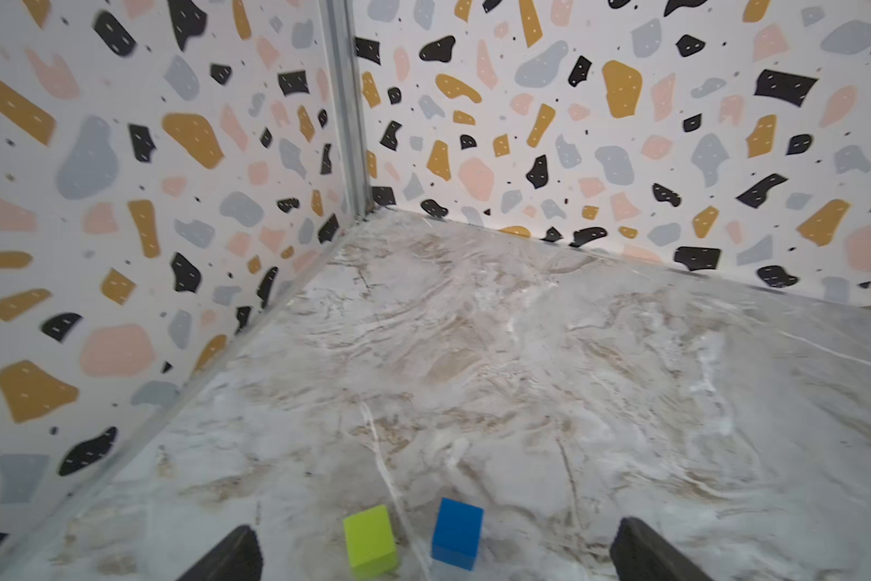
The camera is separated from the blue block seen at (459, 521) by 24 cm.
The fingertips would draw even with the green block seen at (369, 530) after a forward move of 10 cm.
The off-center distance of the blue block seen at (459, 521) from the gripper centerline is 2 cm right.
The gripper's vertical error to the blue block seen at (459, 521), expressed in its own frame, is 12 cm down.
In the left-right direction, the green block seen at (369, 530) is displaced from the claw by 4 cm left.
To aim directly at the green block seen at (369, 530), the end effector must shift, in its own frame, down.
